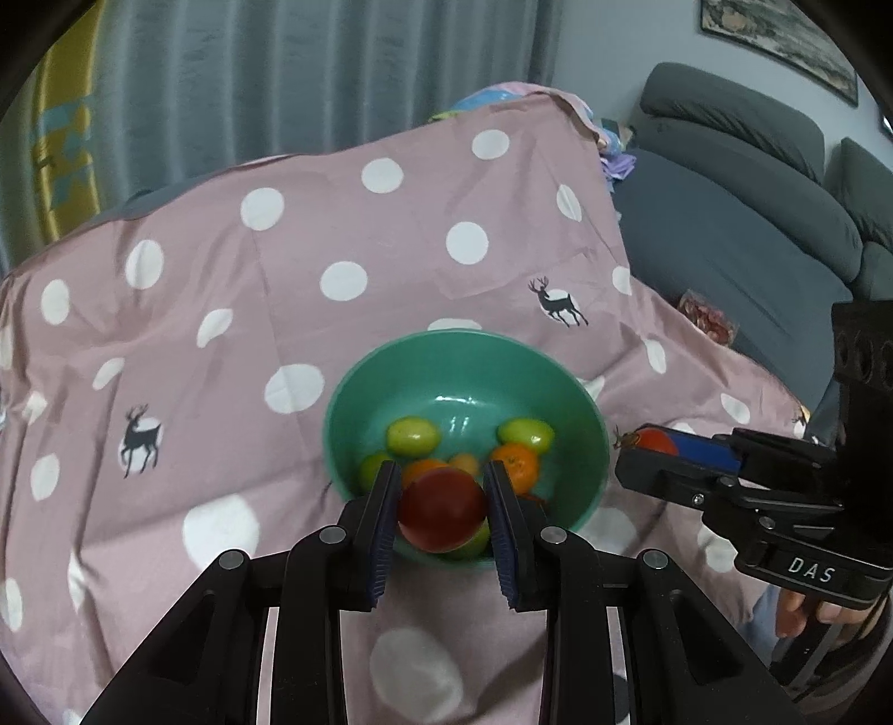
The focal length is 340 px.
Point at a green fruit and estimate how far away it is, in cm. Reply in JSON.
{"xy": [413, 436], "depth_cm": 28.1}
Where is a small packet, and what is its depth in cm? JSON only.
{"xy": [711, 320], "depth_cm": 45.4}
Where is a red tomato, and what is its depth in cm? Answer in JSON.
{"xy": [441, 510], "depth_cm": 10.4}
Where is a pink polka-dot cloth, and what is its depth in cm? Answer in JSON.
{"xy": [174, 351], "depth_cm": 36.6}
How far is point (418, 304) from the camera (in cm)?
46.8
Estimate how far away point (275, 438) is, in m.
0.297
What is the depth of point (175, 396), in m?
0.313
